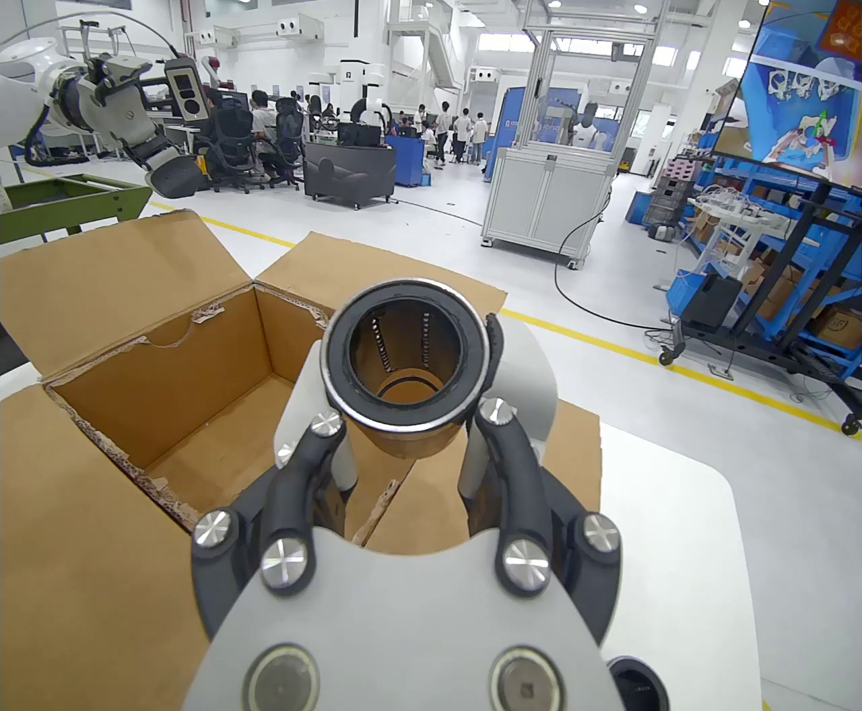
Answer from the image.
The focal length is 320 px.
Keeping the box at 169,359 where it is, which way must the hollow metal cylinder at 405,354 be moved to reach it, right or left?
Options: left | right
left
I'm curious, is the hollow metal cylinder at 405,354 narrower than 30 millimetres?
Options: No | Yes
No
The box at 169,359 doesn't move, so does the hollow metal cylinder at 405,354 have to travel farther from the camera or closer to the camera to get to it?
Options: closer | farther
farther
